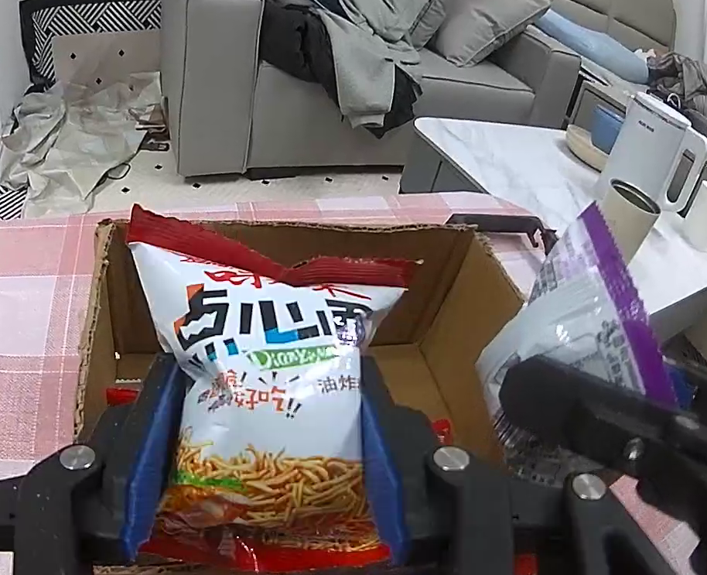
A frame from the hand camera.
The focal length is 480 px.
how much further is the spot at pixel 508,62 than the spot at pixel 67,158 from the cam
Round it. 0.5 meters
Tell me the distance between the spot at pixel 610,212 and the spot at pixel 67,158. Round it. 1.6 meters
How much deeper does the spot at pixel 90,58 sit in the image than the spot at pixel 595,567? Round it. 1.6 meters
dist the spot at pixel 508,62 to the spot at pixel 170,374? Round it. 2.2 meters
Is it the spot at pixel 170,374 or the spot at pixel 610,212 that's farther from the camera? the spot at pixel 610,212
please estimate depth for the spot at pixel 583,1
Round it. 2.3 meters
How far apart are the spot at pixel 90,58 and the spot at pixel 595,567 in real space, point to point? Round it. 2.3 meters
